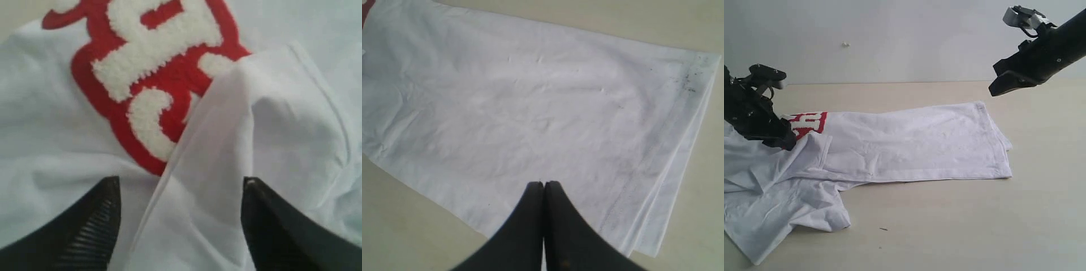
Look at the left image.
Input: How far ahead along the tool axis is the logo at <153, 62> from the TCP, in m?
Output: roughly 0.04 m
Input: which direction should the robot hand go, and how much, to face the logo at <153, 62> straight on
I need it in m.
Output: 0.01 m to the left, 0.05 m up
